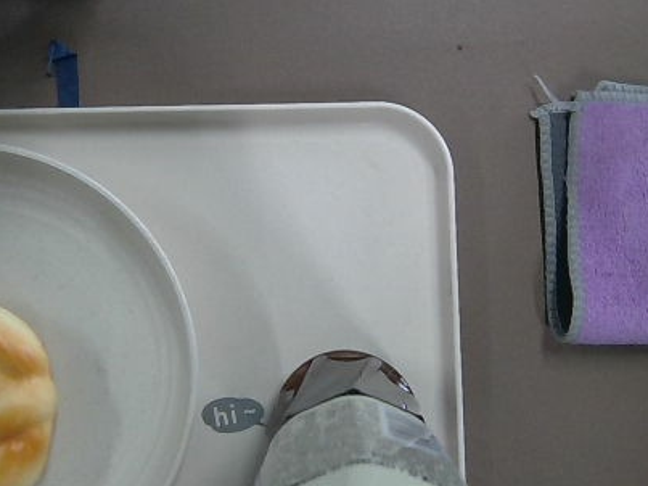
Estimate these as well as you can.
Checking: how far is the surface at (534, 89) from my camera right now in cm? 35.6 centimeters
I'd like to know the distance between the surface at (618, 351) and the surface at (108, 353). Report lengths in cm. 23.7 centimeters
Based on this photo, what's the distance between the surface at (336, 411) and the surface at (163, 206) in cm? 13.8 centimeters
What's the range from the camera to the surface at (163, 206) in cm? 34.2 centimeters
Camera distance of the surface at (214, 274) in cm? 34.3 centimeters
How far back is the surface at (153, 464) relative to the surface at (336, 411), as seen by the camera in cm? 6.9 centimeters
